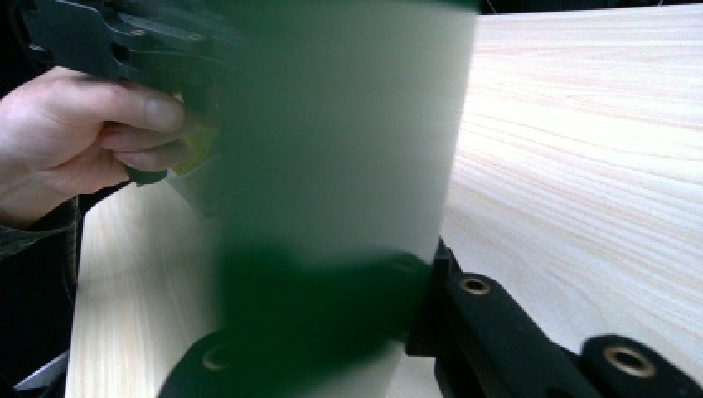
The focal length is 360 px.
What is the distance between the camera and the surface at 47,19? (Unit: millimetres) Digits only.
153
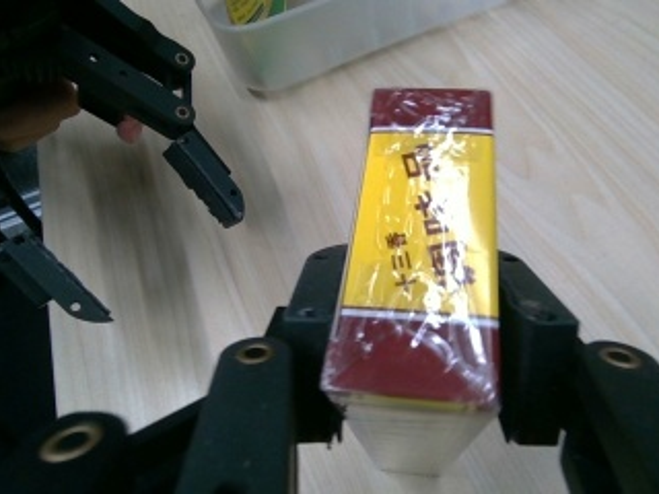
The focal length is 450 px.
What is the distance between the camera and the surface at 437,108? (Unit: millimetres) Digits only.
86
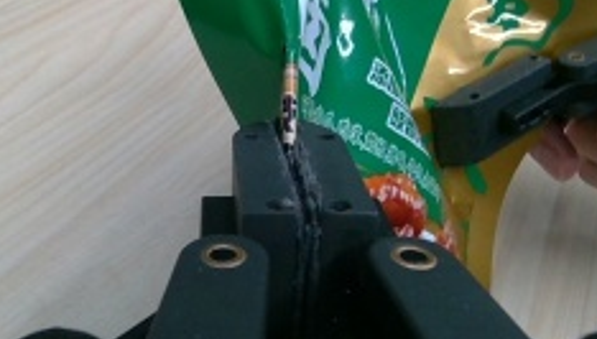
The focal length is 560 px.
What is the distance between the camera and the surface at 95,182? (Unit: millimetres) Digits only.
241
